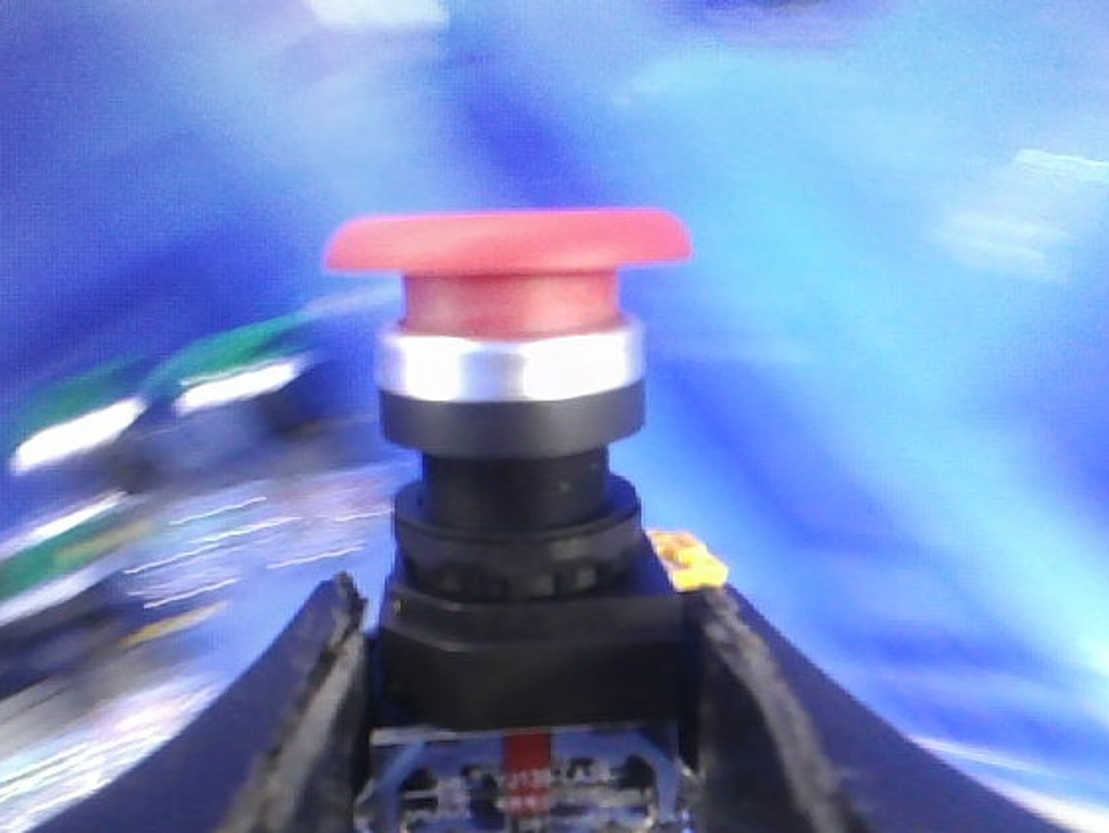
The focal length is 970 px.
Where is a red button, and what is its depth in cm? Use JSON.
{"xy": [508, 275], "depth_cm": 9.5}
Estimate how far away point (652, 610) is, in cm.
10.2
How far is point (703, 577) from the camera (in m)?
0.118
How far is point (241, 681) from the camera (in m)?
0.094
